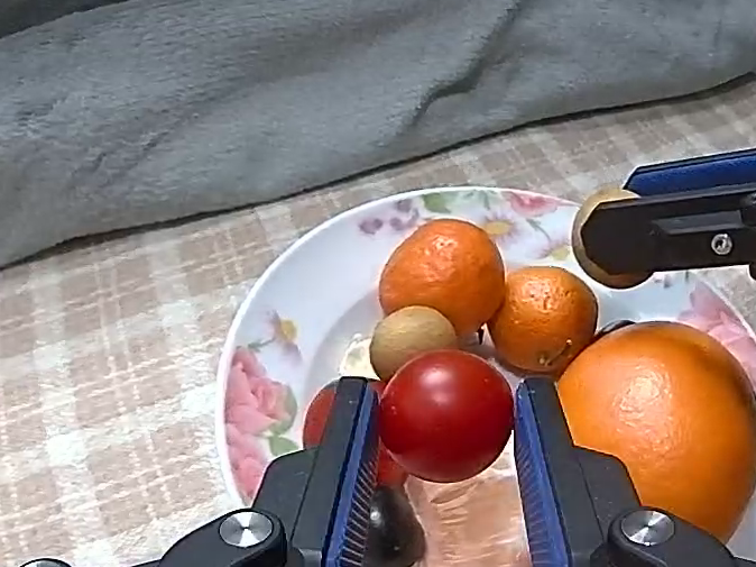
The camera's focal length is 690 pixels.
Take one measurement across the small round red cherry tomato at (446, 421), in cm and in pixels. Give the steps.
Actual size ≈ 2.6 cm
Opposite edges: (446, 349), (446, 483)
Apparent size = 483 - 349 = 134 px
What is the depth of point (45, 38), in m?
0.226
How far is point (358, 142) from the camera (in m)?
0.298
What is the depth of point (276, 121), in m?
0.282
